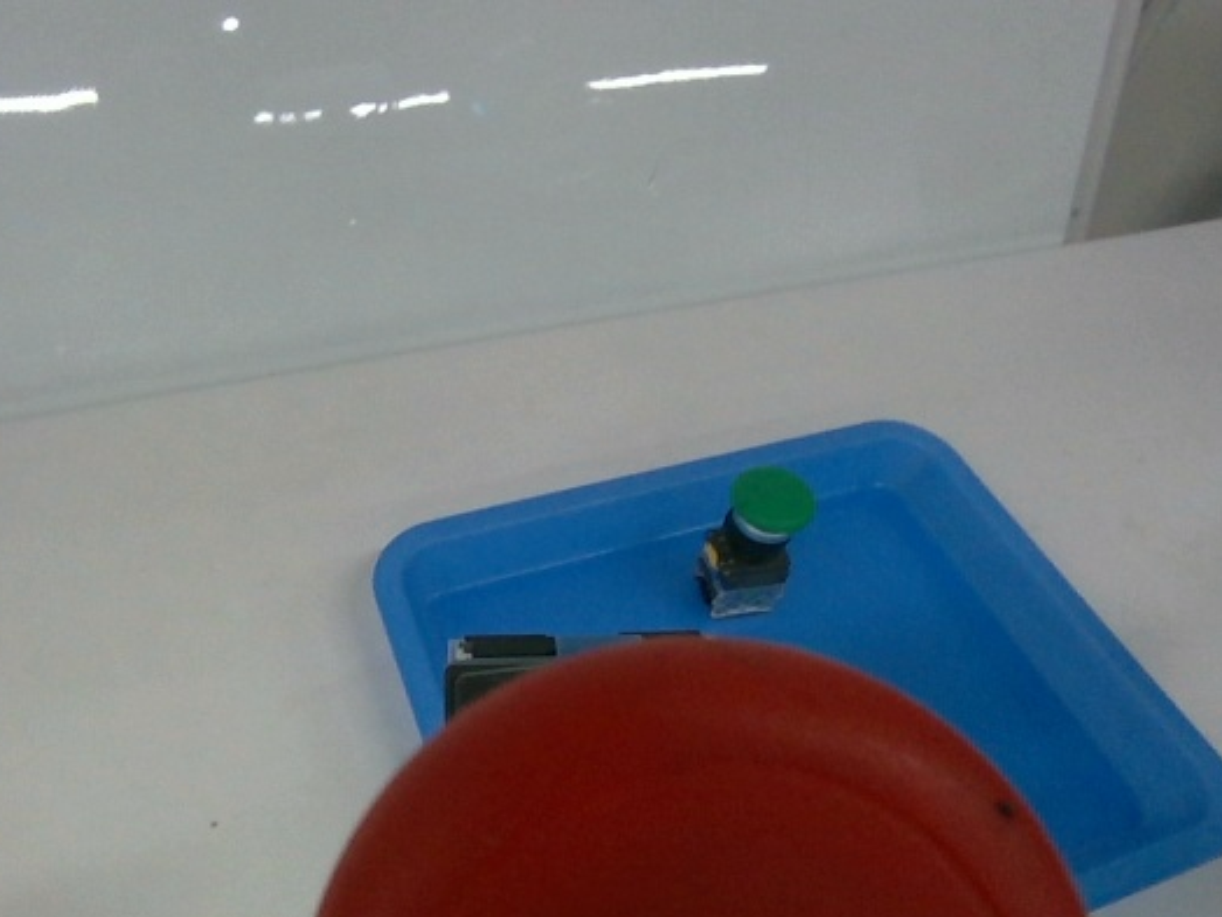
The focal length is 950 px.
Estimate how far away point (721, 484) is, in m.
0.490
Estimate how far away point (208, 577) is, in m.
0.467
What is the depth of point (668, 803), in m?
0.066
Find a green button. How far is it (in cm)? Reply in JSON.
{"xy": [770, 495], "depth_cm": 41.7}
